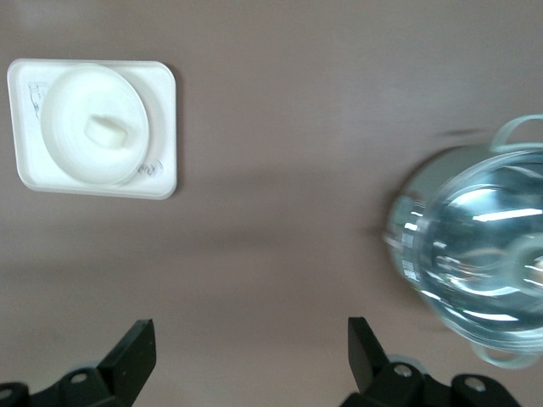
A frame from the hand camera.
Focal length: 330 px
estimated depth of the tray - 54.0 centimetres.
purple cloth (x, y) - No purple cloth visible.
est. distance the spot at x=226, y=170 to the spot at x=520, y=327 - 45.8 centimetres.
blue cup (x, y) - No blue cup visible.
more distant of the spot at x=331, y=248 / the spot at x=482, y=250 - The spot at x=331, y=248.
